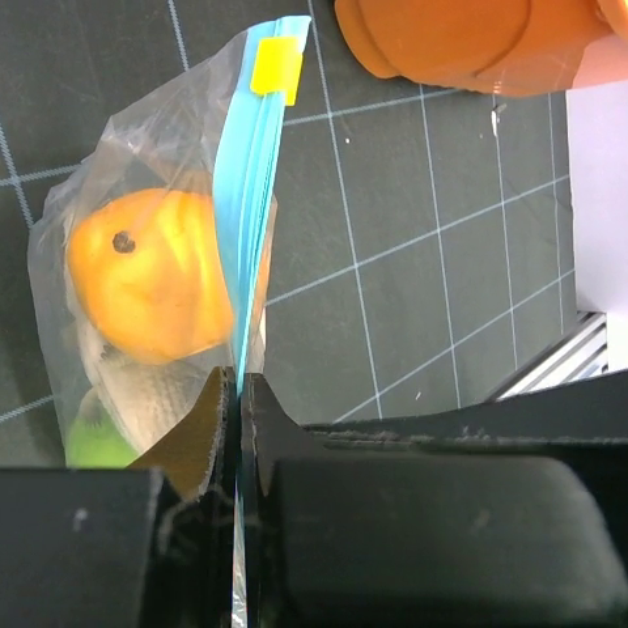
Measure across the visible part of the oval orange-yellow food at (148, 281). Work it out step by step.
Real size ~ 5.7 cm
Edge pixels: (132, 193), (164, 363)
Size in pixels = sqrt((164 - 132)**2 + (363 - 193)**2) = 173 px
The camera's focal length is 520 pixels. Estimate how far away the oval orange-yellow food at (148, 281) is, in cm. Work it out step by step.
Distance from the camera = focal length * real size / size in pixels = 520 * 5.7 / 173 = 17.1 cm
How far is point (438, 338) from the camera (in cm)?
45.5
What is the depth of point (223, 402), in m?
0.113
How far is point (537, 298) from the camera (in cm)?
55.0
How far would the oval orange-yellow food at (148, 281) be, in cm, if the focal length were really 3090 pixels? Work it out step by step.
Distance from the camera = focal length * real size / size in pixels = 3090 * 5.7 / 173 = 101.8 cm
